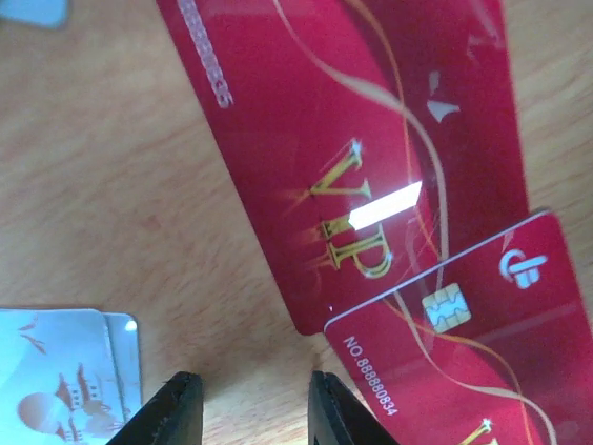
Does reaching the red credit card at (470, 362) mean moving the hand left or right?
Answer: right
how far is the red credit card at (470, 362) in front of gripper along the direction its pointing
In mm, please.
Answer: 6
